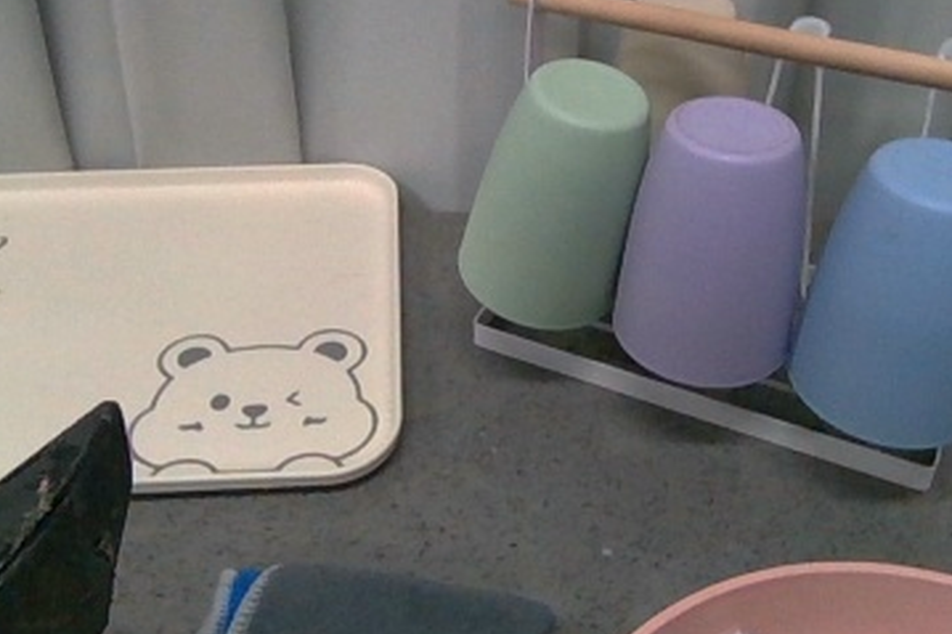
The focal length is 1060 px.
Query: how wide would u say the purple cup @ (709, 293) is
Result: Approx. 68 millimetres.
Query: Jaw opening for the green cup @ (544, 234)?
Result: Approx. 65 millimetres.
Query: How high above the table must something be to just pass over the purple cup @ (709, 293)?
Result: Approx. 162 millimetres.
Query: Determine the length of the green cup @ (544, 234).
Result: Approx. 121 millimetres.
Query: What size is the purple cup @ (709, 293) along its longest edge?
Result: Approx. 122 millimetres.
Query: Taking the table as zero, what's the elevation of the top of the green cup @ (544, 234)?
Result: Approx. 162 millimetres.
